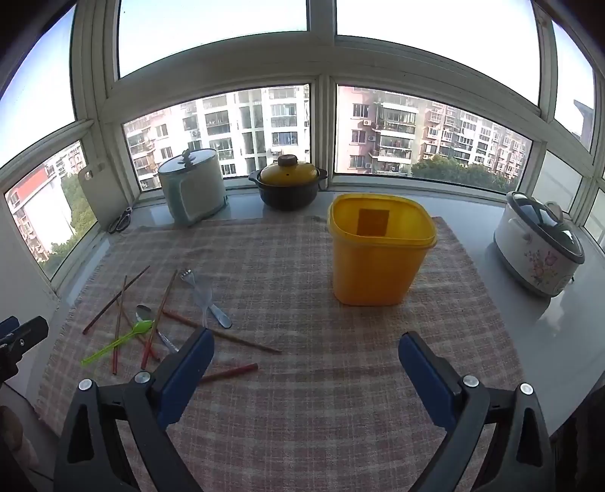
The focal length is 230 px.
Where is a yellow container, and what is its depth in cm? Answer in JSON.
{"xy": [377, 260], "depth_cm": 27.9}
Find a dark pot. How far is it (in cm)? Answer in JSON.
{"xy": [278, 197], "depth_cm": 54.0}
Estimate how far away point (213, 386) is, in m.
0.264
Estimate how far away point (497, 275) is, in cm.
39.0
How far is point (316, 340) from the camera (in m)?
0.318
